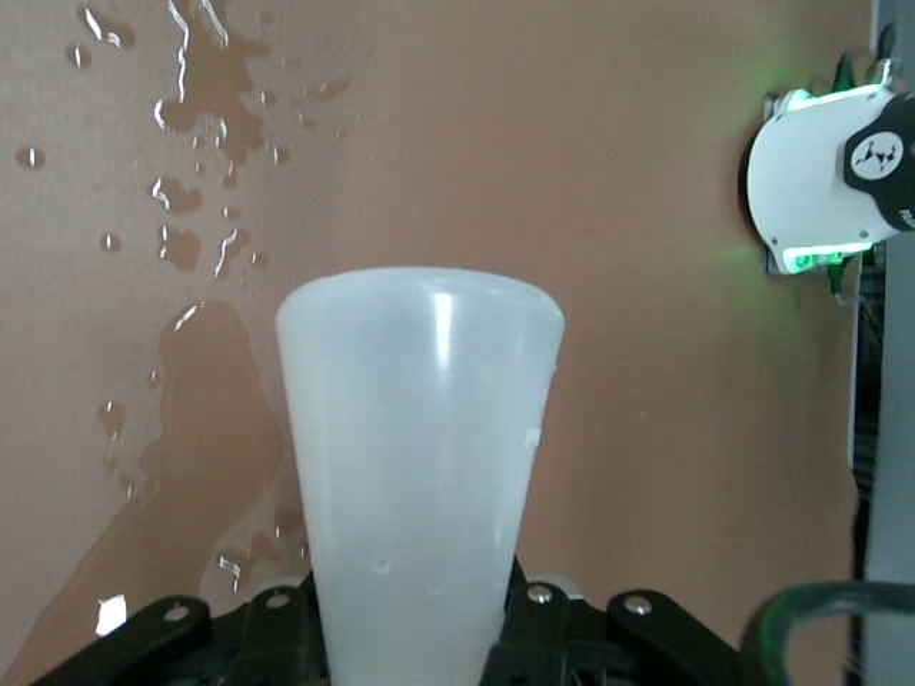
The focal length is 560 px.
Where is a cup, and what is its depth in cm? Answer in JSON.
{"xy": [418, 368], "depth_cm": 10.7}
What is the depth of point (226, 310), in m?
0.337
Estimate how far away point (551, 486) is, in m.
0.473
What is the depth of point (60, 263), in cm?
29.5
